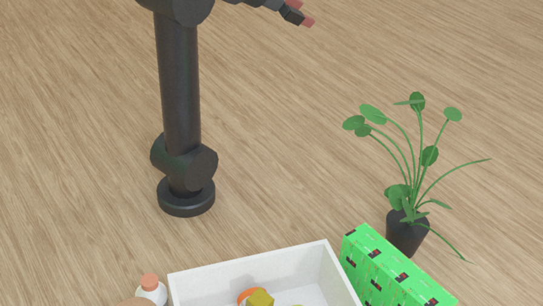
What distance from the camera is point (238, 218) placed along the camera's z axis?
1.207 m

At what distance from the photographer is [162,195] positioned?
1201mm

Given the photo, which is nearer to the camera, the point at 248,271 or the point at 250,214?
the point at 248,271

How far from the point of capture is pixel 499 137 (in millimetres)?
1501

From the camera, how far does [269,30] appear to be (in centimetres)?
194.4

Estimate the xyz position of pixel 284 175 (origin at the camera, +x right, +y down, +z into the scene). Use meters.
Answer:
(0.032, 0.056, 1.327)

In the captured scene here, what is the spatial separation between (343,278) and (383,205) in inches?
14.28

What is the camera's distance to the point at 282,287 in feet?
3.435

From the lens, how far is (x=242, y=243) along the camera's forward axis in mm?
1150

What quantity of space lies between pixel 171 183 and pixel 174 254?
0.158m

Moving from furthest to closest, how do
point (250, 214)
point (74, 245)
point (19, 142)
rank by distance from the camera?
1. point (19, 142)
2. point (250, 214)
3. point (74, 245)

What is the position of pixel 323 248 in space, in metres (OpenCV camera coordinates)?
(0.098, 0.179, 1.007)

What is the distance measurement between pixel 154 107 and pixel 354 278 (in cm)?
80.2

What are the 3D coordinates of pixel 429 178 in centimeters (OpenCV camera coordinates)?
(39.7, 6.5, 134.7)

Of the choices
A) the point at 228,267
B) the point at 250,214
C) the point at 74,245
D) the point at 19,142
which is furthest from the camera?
the point at 19,142

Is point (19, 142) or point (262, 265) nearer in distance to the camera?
point (262, 265)

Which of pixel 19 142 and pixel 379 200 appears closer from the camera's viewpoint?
pixel 379 200

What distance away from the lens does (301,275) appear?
104.3cm

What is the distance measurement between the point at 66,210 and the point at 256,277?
48.4 centimetres

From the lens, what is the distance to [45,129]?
1423mm

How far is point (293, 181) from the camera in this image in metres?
1.313

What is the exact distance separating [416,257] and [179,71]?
62.5 cm

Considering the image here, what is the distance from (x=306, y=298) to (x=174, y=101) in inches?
18.11
